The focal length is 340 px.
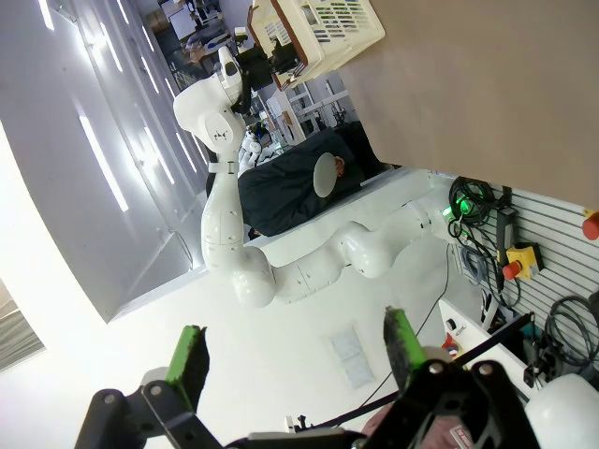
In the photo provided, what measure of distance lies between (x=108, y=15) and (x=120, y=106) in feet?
7.773

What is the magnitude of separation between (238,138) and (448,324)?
1.055 metres

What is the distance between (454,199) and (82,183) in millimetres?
2757

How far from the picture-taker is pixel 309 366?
1.738 m

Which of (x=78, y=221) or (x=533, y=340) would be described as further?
(x=78, y=221)

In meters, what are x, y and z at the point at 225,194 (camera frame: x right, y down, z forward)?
(-0.171, -0.091, 0.758)

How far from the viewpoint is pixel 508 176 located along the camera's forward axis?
1.681 ft

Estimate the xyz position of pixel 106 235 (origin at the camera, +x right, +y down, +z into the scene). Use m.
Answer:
(-1.573, 0.013, 2.427)

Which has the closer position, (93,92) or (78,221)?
(78,221)

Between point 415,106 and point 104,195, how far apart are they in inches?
113.31

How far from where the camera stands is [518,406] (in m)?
0.073

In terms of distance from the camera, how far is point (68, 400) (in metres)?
1.800

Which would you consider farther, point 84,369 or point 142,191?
point 142,191

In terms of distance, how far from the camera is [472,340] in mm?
1093

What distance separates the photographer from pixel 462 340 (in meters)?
1.164

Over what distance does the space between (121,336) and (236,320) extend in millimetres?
777

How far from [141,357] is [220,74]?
1.745m

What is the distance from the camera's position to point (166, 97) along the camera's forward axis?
5.796 meters

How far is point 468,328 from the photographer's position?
43.14 inches

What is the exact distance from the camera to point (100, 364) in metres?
1.794

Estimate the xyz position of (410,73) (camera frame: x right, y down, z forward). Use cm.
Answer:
(24.1, -34.8, 64.4)

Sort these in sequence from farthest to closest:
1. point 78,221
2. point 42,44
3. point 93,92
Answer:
point 93,92
point 42,44
point 78,221

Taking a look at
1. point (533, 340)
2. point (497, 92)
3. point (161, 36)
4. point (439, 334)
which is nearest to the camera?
point (497, 92)
